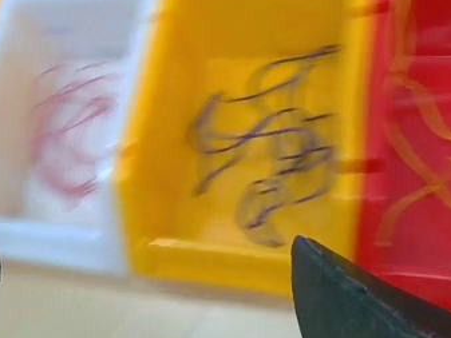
How much more forward travel do the fingers need to be level with the yellow plastic bin at [258, 52]? approx. 21.8 cm
How much do the fingers need to go left or right to get in line with the yellow plastic bin at [258, 52]? right: 7.2 cm
